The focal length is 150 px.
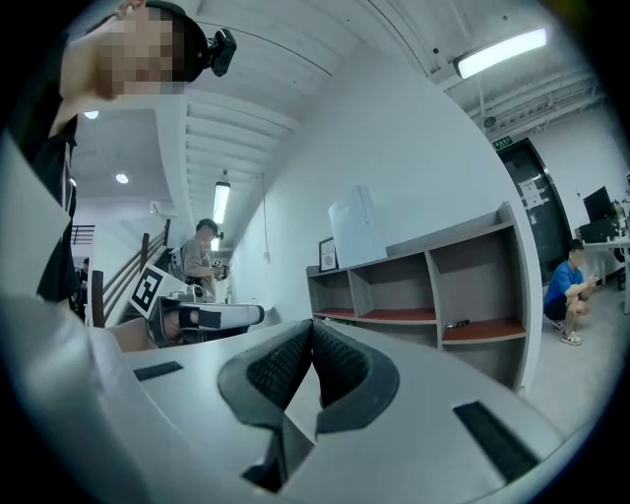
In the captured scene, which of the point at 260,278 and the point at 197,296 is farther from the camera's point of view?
the point at 260,278

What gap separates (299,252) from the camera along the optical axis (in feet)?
3.880

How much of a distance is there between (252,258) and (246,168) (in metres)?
1.370

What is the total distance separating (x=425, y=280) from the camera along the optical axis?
1.575ft

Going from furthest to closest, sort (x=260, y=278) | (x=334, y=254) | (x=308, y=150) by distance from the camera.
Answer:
(x=260, y=278), (x=308, y=150), (x=334, y=254)

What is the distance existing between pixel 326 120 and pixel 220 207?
192.5 centimetres

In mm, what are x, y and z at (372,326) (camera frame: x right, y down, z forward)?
(271, 368, 643)

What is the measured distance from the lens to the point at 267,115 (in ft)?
3.407

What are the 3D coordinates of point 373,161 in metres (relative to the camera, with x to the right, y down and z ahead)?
(0.284, -0.434, 0.647)

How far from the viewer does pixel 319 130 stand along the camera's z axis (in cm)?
98.3

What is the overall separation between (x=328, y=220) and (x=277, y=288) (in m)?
0.999

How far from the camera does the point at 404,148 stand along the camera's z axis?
0.519 metres

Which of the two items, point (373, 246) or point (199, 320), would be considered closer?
point (199, 320)

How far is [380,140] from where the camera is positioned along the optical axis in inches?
23.84

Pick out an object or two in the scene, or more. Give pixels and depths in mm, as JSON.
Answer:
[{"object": "board", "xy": [356, 226], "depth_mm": 599}]

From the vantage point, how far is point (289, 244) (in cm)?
131.1

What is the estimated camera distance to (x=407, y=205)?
21.04 inches

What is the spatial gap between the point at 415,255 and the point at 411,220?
0.136 metres
